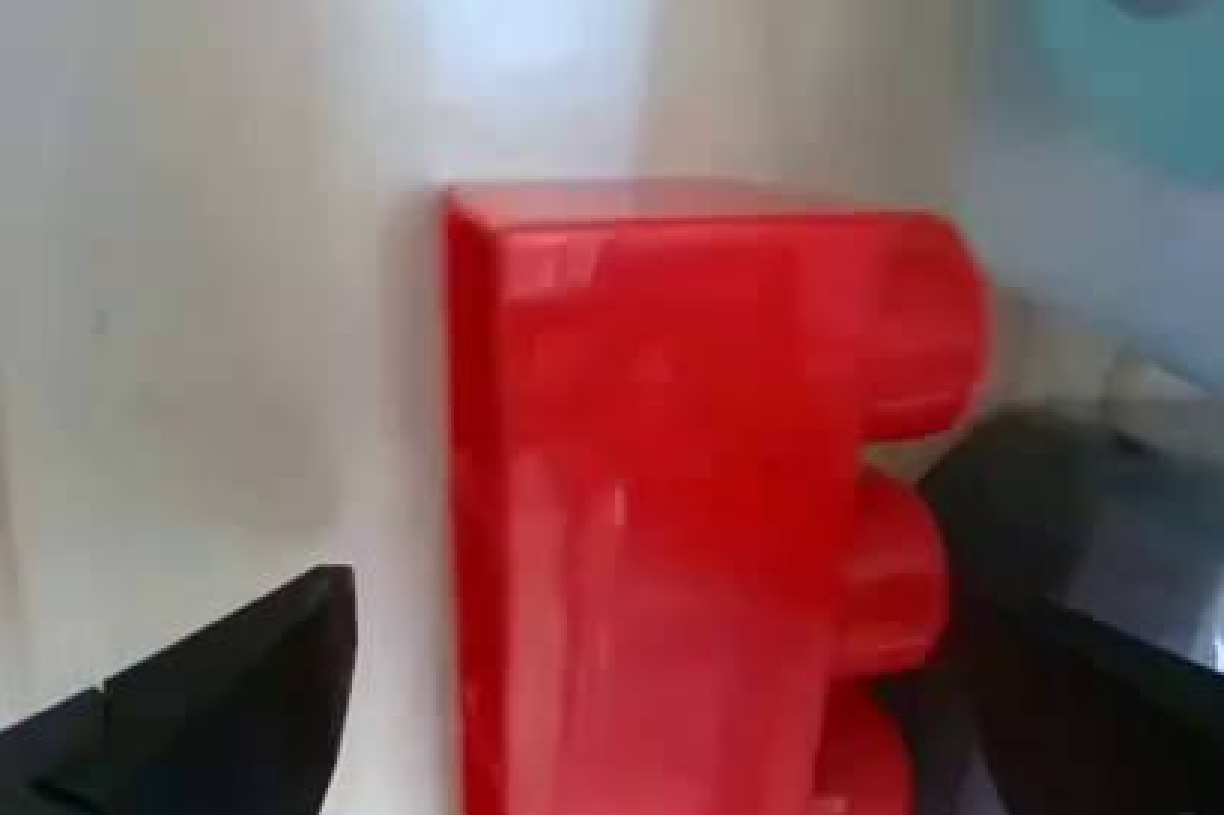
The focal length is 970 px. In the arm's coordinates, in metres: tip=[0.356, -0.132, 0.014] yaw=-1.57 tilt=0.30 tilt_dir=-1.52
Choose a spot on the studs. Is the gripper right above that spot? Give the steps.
Studs: pixel (909, 622)
Spot straight below the gripper: (660, 610)
Error right in the image ≈ 0.025 m
Error up in the image ≈ 0.000 m
Image right, in the arm's axes = (cos(yaw), sin(yaw)) = (cos(-1.57), sin(-1.57)) = (0.001, -1.000)
Image up, in the arm's axes = (-sin(yaw), cos(yaw)) = (1.000, 0.001)
Move = error right × image right + error up × image up = 0.025 × (0.001, -1.000) + 0.000 × (1.000, 0.001) = (0.000, -0.025) m
Target = tip + move = (0.356, -0.132) + (0.000, -0.025) = (0.356, -0.157) m
Distance to move = √(0.000² + (-0.025)²) = 0.025 m
Lined up (within 0.02 m)? 0.025 ≥ 0.02, so no
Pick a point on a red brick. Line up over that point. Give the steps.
Red brick: pixel (655, 562)
Spot straight below the gripper: (660, 610)
Error right in the image ≈ -0.006 m
Error up in the image ≈ 0.013 m
Image right, in the arm's axes = (cos(yaw), sin(yaw)) = (cos(-1.57), sin(-1.57)) = (0.001, -1.000)
Image up, in the arm's axes = (-sin(yaw), cos(yaw)) = (1.000, 0.001)
Move = error right × image right + error up × image up = -0.006 × (0.001, -1.000) + 0.013 × (1.000, 0.001) = (0.013, 0.006) m
Target = tip + move = (0.356, -0.132) + (0.013, 0.006) = (0.369, -0.126) m
Distance to move = √(0.013² + 0.006²) = 0.014 m
Lined up before moving (within 0.02 m)? 0.014 < 0.02, so yes
